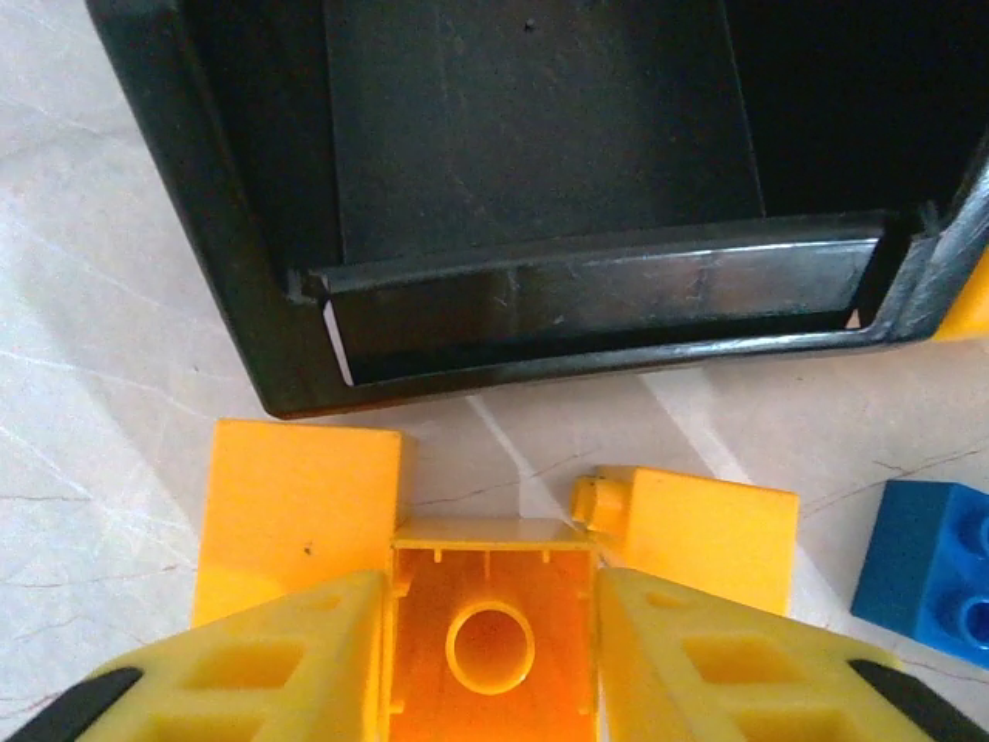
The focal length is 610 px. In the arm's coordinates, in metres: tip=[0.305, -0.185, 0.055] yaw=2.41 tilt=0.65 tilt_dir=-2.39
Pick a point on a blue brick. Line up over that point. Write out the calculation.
Blue brick: at (924, 571)
Spot straight below the gripper: (490, 602)
Error right in the picture ≈ 0.086 m
Error up in the picture ≈ 0.000 m
Picture right, in the arm's axes = (cos(yaw), sin(yaw)) = (cos(2.41), sin(2.41)) = (-0.744, 0.668)
Picture up, in the arm's axes = (-sin(yaw), cos(yaw)) = (-0.668, -0.744)
Move = error right · picture right + error up · picture up = 0.086 · (-0.744, 0.668) + 0.000 · (-0.668, -0.744) = (-0.064, 0.057) m
Goal = tip + move = (0.305, -0.185) + (-0.064, 0.057) = (0.241, -0.128) m
Length of the move = √((-0.064)² + 0.057²) = 0.086 m
Lined up before moving (within 0.02 m)? 0.086 ≥ 0.02, so no
